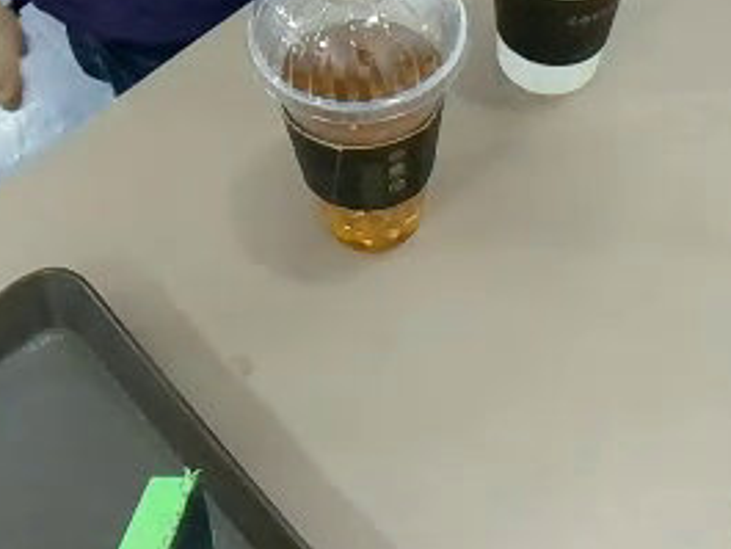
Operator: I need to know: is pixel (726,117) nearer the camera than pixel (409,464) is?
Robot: nope
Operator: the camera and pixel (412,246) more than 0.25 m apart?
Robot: yep
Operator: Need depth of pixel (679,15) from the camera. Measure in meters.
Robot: 0.593 m
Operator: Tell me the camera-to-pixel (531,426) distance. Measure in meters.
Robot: 0.483 m
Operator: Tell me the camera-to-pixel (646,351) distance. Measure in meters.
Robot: 0.498 m
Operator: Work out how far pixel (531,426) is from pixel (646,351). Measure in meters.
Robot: 0.072 m
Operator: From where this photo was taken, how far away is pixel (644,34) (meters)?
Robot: 0.588 m
